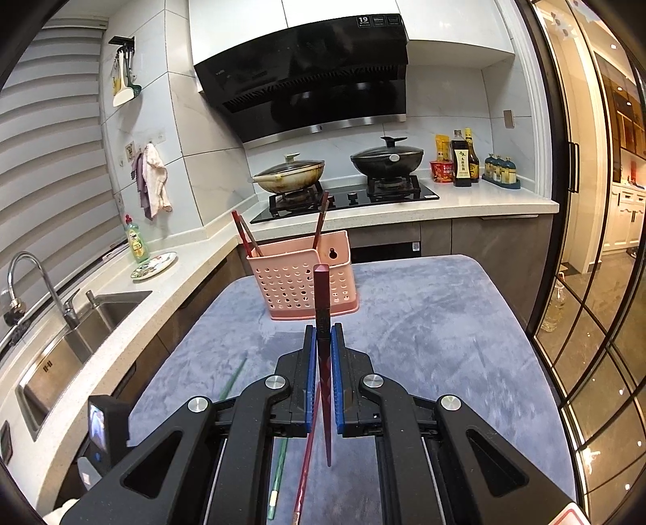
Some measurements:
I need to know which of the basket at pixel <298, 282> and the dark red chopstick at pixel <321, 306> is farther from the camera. The basket.
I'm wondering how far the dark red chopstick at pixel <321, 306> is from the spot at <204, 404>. Roughly 2.3 inches.
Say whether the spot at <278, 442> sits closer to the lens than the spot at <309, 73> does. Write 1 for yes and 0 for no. 1
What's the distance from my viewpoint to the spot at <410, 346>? Roughly 14.4 inches.
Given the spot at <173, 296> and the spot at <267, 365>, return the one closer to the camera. The spot at <267, 365>.
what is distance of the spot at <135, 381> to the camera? Roughly 15.6 inches.
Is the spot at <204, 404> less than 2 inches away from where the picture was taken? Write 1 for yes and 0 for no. 0
